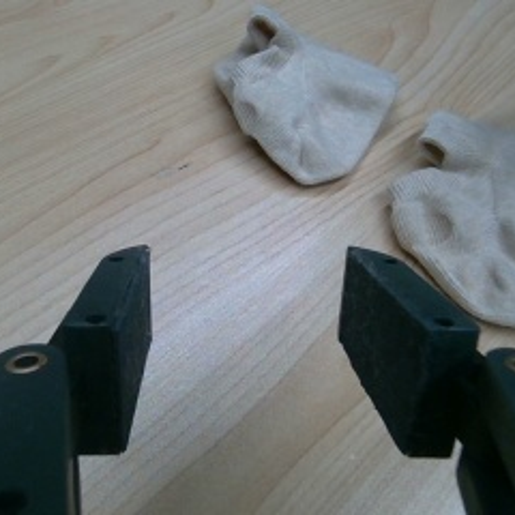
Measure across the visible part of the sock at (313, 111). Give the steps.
Actual size ≈ 8.7 cm
Edge pixels: (222, 63), (368, 141)
Apparent size = √((368 − 222)² + (141 − 63)²) = 166 px
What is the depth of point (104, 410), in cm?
7.6
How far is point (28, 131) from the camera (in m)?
0.220
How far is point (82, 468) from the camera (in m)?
0.132
